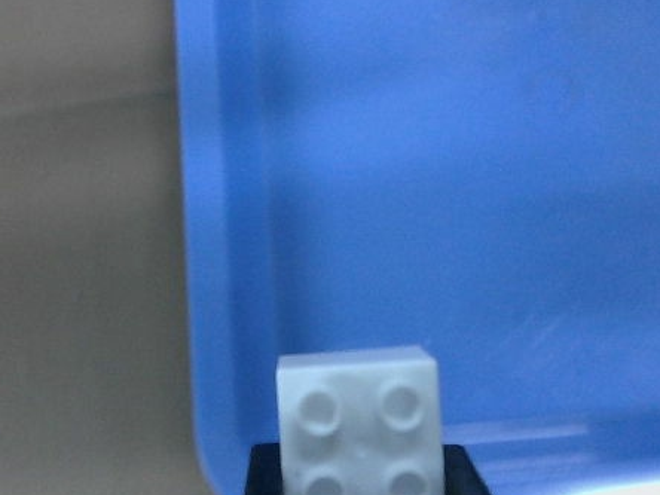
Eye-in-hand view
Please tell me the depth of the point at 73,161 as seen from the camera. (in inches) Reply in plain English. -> The range from the camera to the point at 73,161 is 9.5 in.
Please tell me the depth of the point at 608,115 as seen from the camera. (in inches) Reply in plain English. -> The range from the camera to the point at 608,115 is 9.7 in.
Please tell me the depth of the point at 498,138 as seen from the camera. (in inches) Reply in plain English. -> The range from the camera to the point at 498,138 is 9.6 in.
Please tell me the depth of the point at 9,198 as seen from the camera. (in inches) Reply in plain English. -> The range from the camera to the point at 9,198 is 9.5 in.
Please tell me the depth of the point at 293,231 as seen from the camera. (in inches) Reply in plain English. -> The range from the camera to the point at 293,231 is 9.5 in.
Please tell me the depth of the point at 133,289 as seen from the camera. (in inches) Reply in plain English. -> The range from the camera to the point at 133,289 is 9.3 in.
